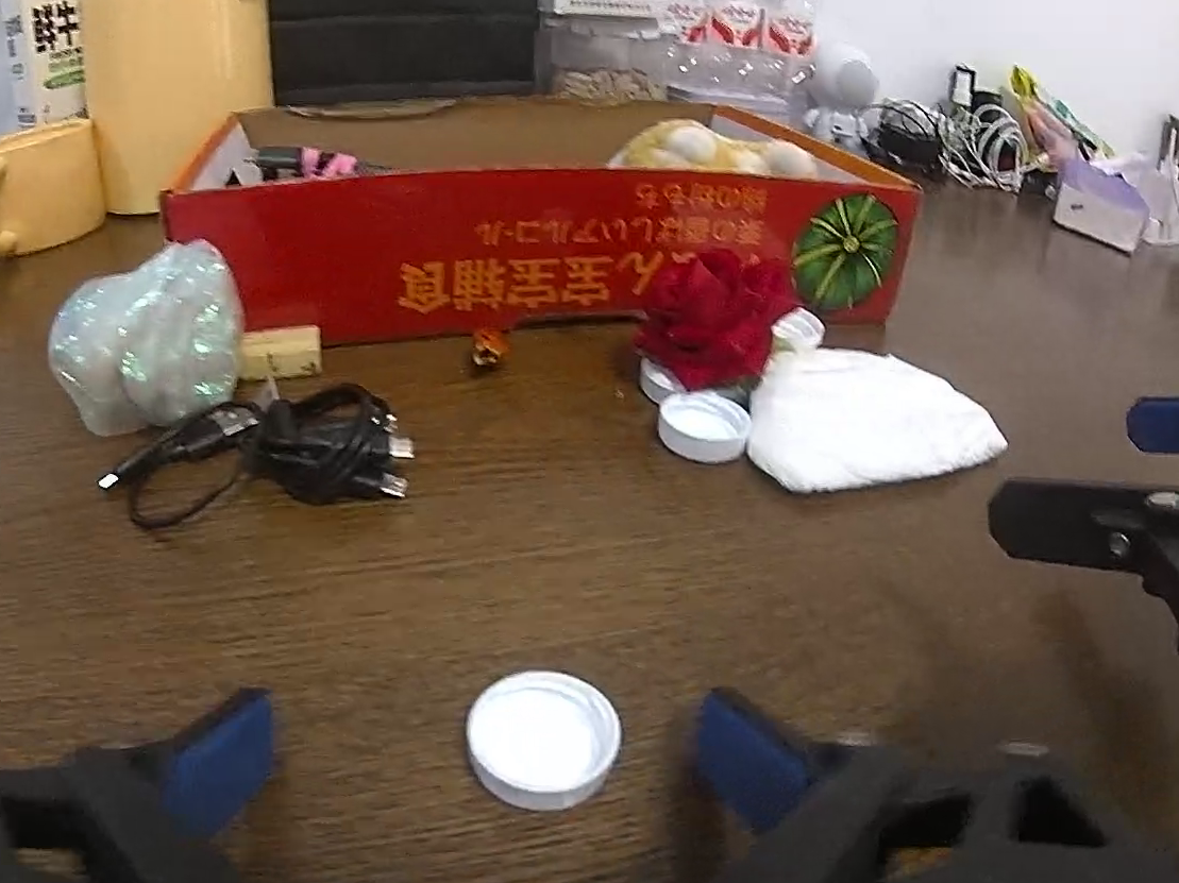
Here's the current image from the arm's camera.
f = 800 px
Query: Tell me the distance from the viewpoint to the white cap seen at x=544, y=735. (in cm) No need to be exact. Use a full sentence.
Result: Looking through the camera, the white cap seen at x=544, y=735 is about 16 centimetres away.
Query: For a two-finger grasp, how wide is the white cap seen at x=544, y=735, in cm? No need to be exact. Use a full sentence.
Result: A gripper closing on the white cap seen at x=544, y=735 needs an opening of about 3 centimetres.
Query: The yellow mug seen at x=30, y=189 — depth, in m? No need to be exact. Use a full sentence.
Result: The z-distance from the camera to the yellow mug seen at x=30, y=189 is 0.43 metres.
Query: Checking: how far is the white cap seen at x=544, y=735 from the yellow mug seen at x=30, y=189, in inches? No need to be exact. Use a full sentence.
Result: The distance separating the white cap seen at x=544, y=735 and the yellow mug seen at x=30, y=189 is roughly 19 inches.
